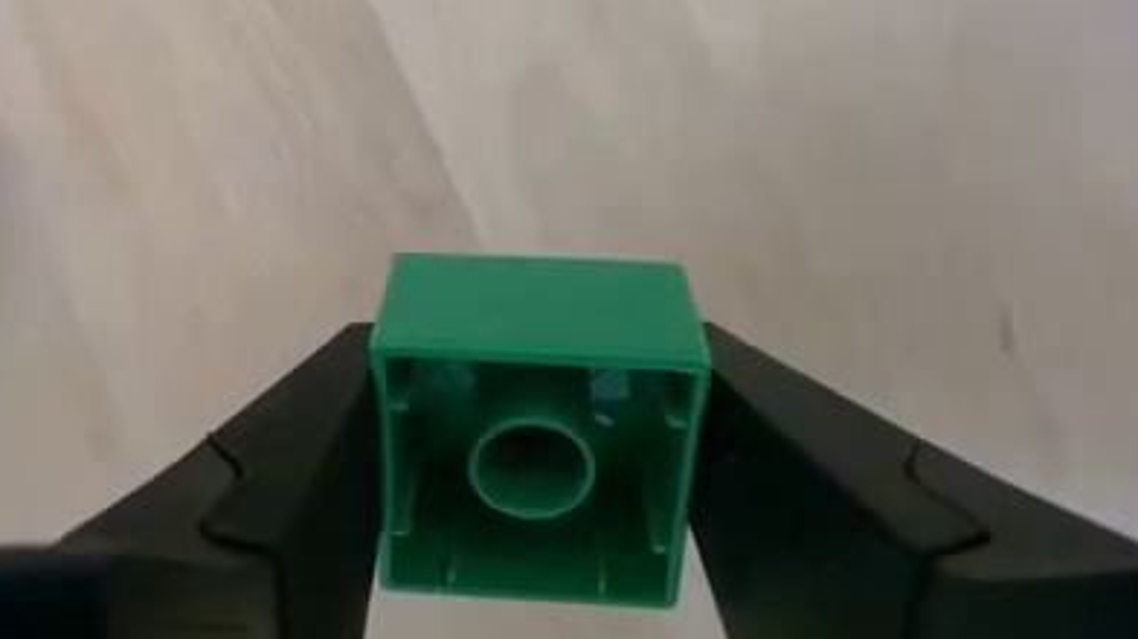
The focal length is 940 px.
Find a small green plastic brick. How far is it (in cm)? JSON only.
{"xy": [538, 355], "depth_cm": 8.2}
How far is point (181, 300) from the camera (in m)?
0.19
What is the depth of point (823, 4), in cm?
13.2
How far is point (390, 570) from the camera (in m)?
0.09
